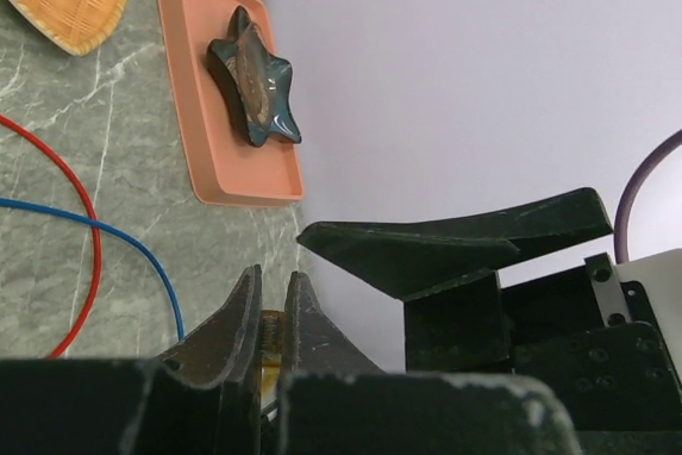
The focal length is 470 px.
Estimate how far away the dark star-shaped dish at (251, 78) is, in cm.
66.0
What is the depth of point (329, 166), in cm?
85.3
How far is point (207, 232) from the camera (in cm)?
59.2
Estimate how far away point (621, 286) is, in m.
0.184
